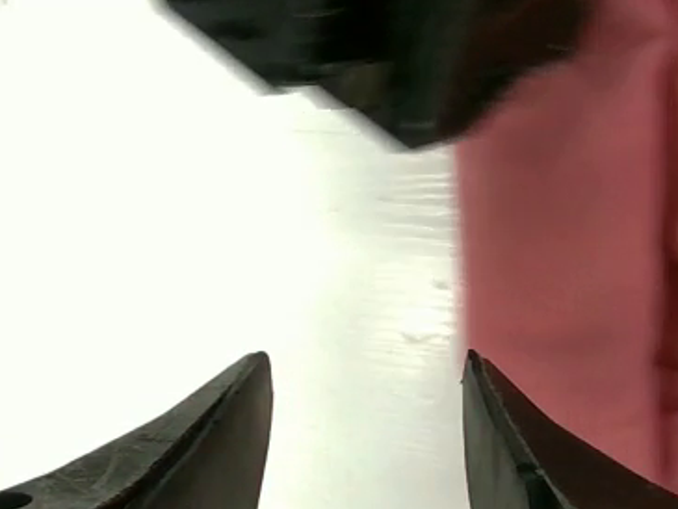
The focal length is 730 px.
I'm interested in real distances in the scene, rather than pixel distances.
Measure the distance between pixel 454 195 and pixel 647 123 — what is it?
0.067 metres

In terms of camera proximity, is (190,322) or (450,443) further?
(190,322)

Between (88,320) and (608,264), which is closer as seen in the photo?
(608,264)

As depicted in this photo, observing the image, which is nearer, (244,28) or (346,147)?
(244,28)

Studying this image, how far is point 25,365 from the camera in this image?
15.20 inches

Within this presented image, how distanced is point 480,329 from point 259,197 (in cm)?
10.4

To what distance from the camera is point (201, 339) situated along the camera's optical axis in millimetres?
318

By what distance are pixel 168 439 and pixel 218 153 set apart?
20.7cm

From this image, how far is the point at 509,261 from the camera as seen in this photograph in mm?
228

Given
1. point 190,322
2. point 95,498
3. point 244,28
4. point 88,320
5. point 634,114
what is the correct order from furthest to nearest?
point 88,320
point 190,322
point 634,114
point 244,28
point 95,498

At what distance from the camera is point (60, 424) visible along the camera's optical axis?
379mm

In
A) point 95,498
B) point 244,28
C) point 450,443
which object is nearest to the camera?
point 95,498

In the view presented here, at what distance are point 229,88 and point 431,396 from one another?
0.140 metres

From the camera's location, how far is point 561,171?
21.7 cm

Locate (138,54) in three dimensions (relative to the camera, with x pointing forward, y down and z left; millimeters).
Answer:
(308, -81, 82)

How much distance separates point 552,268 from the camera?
221 mm

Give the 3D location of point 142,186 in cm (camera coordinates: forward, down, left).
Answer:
(32.0, -2.9, 8.4)

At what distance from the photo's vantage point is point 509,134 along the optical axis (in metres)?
0.222

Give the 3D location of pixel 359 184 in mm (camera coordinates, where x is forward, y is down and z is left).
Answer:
(265, -25, -8)

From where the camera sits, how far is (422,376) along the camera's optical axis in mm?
264

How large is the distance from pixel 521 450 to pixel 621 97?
14.4cm

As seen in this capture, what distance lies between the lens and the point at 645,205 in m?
0.206

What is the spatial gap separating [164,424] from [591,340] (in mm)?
151
